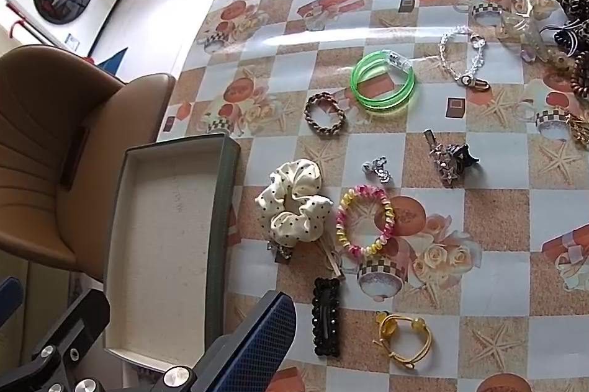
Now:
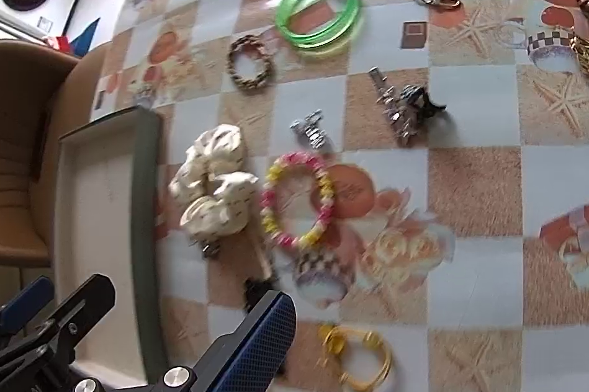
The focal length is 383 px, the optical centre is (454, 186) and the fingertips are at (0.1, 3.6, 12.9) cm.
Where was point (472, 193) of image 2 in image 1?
[495, 221]
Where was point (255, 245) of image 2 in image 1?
[326, 253]
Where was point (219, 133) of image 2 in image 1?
[302, 165]
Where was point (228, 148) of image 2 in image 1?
[311, 177]
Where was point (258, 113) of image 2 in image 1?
[332, 154]
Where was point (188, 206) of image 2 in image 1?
[274, 217]
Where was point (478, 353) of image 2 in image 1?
[496, 336]
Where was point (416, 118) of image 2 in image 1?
[457, 167]
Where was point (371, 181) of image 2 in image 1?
[423, 210]
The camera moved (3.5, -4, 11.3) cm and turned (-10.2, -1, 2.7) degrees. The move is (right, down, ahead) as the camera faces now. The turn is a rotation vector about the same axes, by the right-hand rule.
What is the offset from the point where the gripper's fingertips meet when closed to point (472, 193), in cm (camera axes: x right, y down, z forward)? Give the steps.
Same point in image 1: (495, 221)
Lens distortion: small
With the camera's turn undone = (495, 221) rotated by (10.2, 1, -2.7) degrees = (502, 151)
Parallax in y = 151 − 193 = -42 px
Pixels from centre = 151 − 186 = -35 px
Depth = (focal length × move down − pixels from centre × move ahead) / parallax = (383 × (-4) − (-35) × 11.3) / (-42) = (-1532 − (-395.5)) / (-42) = -1136.5 / (-42) = 27.1 cm
Right of the camera = (x − centre x) × depth / focal length = (472 − 454) × 27.1 / 383 = 1.3 cm
Down from the camera = (y − centre y) × depth / focal length = (193 − 186) × 27.1 / 383 = 0.5 cm
From the fingertips = (right, down, depth) − fingertips = (1.3, 0.5, 27.1) − (0.1, 3.6, 12.9) = (1.2, -3.1, 14.2) cm
Between the fingers? no
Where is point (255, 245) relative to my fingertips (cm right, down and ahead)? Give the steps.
Same point in image 1: (326, 253)
Lens distortion: too large to triangulate
Depth by eye ≈ 27.7 cm
Right of the camera ≈ -16.1 cm
Down from the camera ≈ 4.8 cm
From the fingertips = (right, down, depth) − fingertips = (-16.1, 4.8, 27.7) − (0.1, 3.6, 12.9) = (-16.2, 1.2, 14.8) cm
Between the fingers? no
